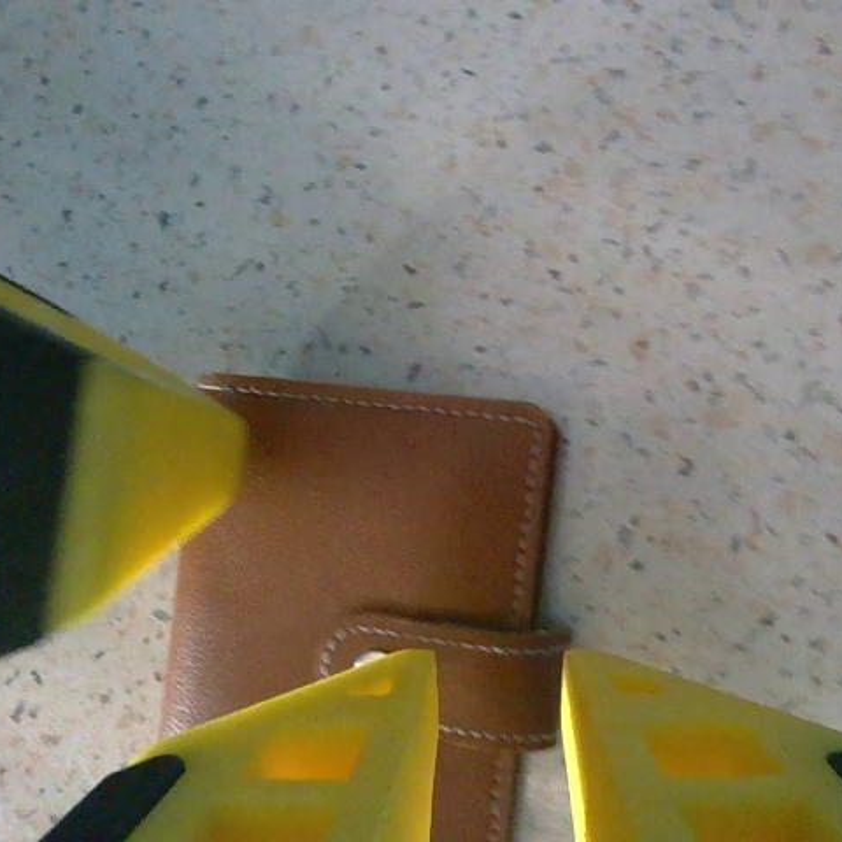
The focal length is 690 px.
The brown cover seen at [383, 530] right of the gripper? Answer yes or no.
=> no
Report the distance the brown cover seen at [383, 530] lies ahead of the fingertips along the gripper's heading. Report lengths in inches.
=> 1.6 in forward.
